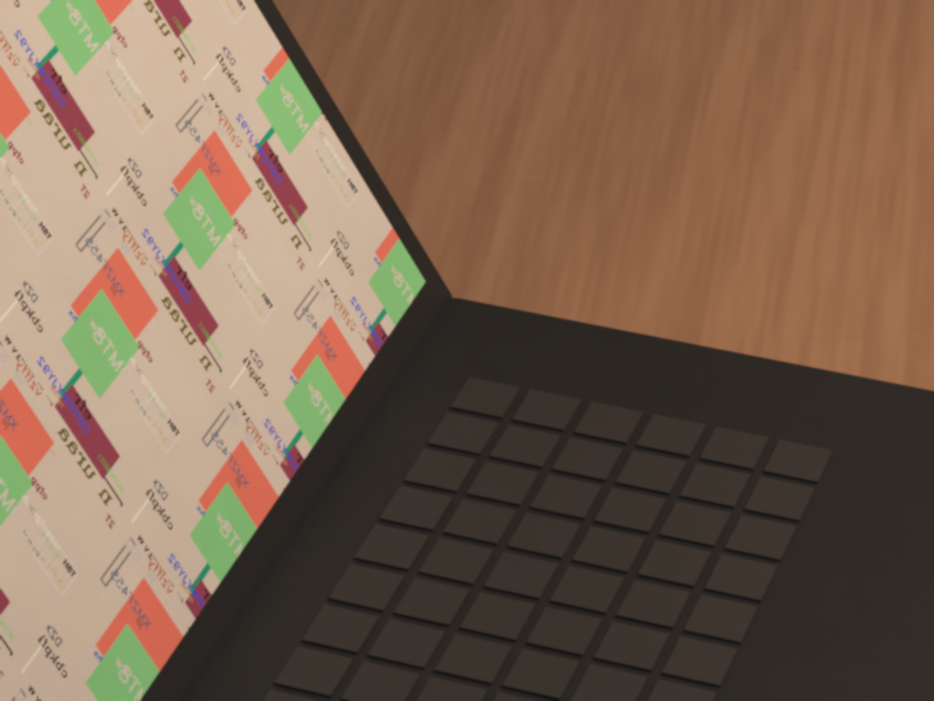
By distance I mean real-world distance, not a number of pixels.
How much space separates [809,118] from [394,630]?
12.50 inches

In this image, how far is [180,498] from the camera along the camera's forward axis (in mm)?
964

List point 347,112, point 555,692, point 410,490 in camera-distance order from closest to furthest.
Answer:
point 555,692 → point 410,490 → point 347,112

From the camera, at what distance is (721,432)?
3.398 ft

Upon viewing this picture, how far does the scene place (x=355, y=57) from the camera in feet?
4.077

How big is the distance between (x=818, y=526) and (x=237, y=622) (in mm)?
165

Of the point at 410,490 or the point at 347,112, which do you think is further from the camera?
the point at 347,112

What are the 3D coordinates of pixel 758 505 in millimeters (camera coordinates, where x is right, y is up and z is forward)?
(82, -43, 1007)

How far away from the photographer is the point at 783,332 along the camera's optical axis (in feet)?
3.611

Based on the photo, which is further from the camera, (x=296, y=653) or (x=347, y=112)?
(x=347, y=112)

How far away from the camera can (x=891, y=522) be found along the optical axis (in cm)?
100.1

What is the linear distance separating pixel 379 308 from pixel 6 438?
0.593ft

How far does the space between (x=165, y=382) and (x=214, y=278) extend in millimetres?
43

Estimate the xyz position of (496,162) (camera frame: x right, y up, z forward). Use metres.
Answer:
(0.010, 0.062, 1.184)

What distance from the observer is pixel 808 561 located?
38.85 inches

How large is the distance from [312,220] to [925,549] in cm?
20.4

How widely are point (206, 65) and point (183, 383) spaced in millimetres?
103

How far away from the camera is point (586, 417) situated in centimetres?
104.3

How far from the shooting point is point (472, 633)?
963 mm

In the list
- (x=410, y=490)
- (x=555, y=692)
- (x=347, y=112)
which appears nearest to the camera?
(x=555, y=692)

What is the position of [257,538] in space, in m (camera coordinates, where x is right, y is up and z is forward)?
(-0.058, -0.052, 0.988)

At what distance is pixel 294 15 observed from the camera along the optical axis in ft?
4.161
